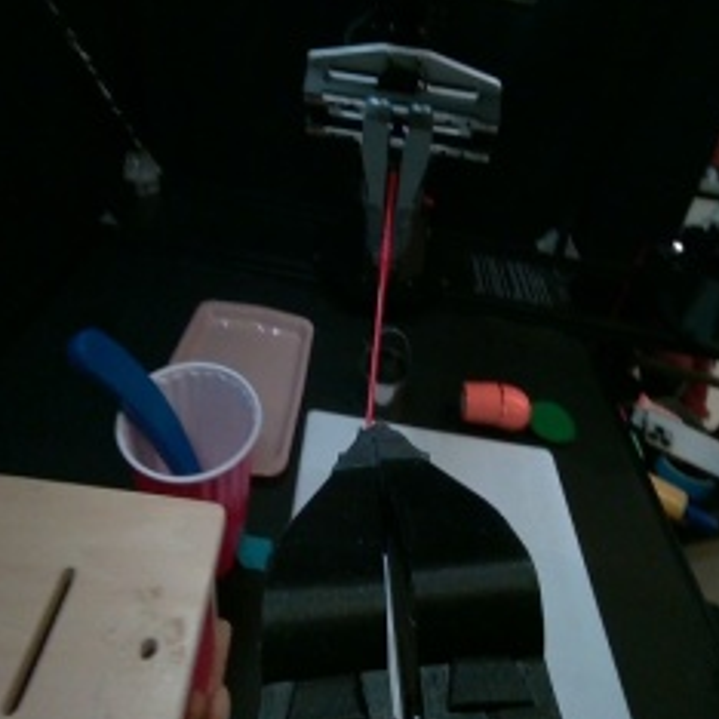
Question: Locate a pink tray with one point.
Answer: (247, 345)

Question: Relative to the camera, is the spot at (139, 207) farther off than the spot at (450, 545)?
Answer: Yep.

Question: Depth estimate for the red cup, please. Don't use digits.
Answer: Forty-one centimetres.

